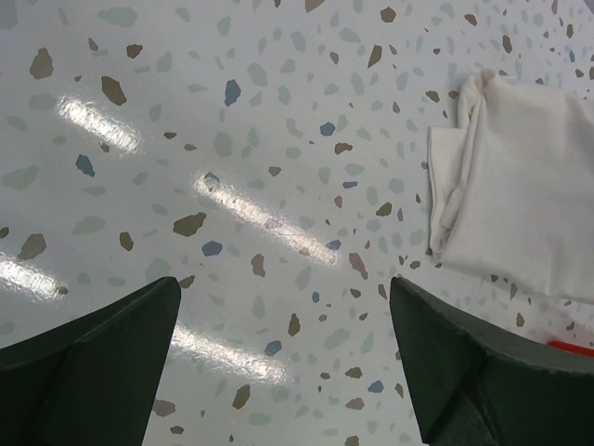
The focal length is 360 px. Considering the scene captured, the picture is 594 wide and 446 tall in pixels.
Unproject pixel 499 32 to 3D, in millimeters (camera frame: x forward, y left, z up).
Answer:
(416, -229, 224)

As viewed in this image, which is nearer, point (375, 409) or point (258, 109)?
point (258, 109)

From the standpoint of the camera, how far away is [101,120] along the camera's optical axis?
0.816 feet

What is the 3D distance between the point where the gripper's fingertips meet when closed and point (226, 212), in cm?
15.3

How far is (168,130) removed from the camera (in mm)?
267

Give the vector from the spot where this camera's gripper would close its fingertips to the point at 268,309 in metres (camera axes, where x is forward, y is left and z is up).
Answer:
(0.156, 0.021, -0.046)

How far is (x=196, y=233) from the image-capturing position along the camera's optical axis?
278 millimetres

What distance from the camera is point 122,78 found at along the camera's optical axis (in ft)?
0.831

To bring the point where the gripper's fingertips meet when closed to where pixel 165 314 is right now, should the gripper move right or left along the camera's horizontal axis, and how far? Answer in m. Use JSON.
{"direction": "left", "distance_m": 0.042}

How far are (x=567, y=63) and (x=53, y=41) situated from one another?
573 mm

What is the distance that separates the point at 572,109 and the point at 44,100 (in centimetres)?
48.1

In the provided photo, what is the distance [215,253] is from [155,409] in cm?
12.4

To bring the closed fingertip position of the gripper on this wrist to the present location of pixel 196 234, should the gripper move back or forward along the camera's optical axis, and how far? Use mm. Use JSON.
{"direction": "forward", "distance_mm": 130}

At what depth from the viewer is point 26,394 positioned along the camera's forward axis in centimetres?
6.5

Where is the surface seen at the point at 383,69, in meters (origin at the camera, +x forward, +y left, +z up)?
(0.348, -0.078, 0.151)

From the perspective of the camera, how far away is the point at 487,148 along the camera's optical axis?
15.03 inches

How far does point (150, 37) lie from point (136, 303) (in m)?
0.228

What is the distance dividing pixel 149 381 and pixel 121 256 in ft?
0.530

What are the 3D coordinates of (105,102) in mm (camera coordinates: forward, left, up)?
(249, 138, 86)

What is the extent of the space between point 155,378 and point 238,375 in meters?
0.185

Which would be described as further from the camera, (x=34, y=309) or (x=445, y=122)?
(x=445, y=122)

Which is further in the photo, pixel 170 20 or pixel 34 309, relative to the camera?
pixel 170 20

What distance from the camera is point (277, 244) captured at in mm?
306

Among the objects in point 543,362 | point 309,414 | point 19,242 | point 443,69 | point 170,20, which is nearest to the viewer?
point 543,362

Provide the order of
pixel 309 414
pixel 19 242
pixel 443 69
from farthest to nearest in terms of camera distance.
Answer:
pixel 443 69, pixel 309 414, pixel 19 242

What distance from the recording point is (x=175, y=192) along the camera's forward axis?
0.271m

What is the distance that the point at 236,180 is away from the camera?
0.290m
